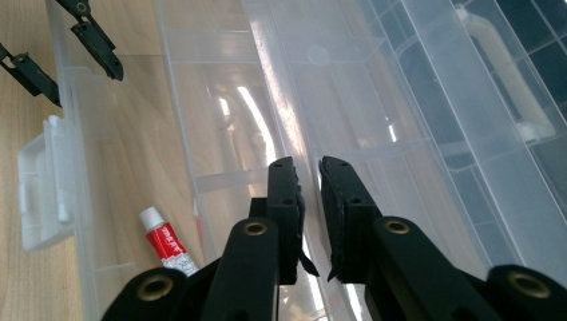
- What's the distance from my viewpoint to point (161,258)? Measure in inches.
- about 9.3 in
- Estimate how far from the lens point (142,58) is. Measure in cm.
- about 30.5 cm
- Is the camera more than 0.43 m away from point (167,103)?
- no
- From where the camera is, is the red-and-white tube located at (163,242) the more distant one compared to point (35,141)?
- yes
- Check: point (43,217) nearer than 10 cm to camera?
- no
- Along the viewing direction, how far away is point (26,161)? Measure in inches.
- about 7.5 in
